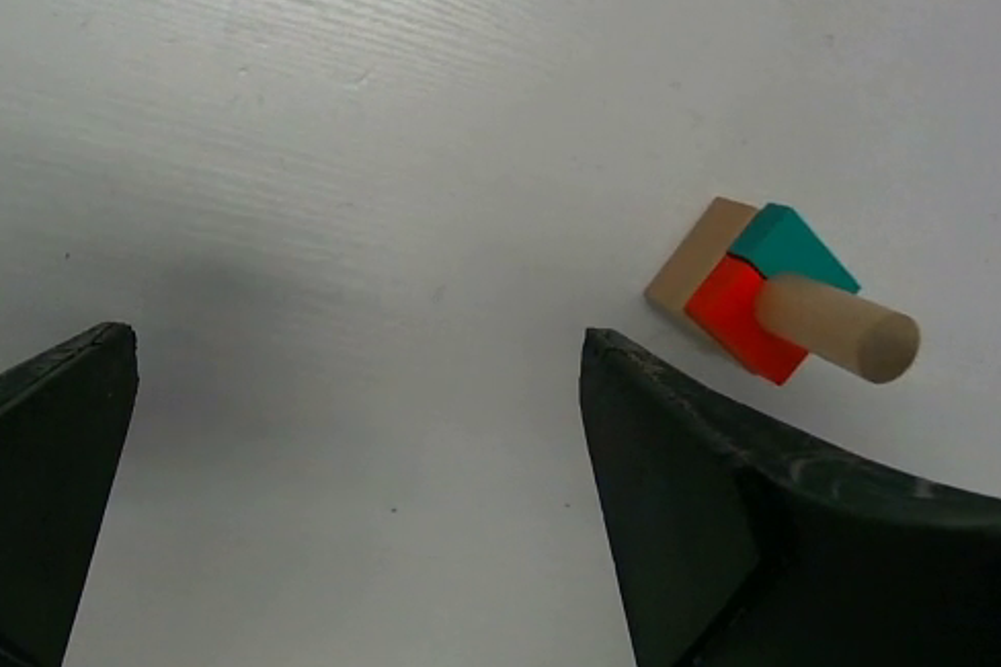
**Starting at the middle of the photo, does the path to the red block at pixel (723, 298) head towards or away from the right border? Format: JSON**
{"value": "towards"}

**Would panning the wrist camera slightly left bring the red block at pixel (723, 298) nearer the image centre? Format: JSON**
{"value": "no"}

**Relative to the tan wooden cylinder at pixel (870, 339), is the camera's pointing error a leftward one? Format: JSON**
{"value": "yes"}

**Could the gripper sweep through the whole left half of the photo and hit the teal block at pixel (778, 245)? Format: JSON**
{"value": "no"}

